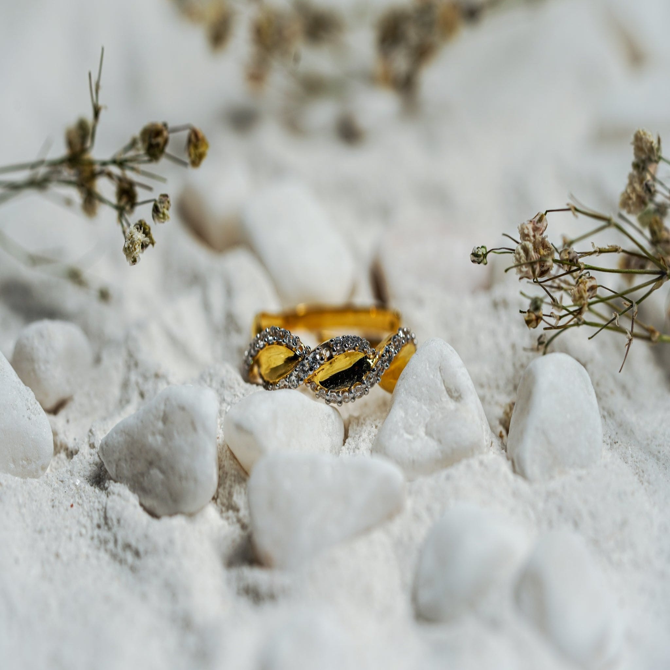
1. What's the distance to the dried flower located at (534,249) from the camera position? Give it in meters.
~0.108 meters
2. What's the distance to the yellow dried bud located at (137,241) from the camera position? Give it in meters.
~0.115 meters
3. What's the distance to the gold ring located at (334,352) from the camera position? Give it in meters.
~0.119 meters
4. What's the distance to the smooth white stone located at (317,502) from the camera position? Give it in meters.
~0.099 meters
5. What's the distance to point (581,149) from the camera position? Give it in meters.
~0.172 meters
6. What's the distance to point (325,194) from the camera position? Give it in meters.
~0.171 meters
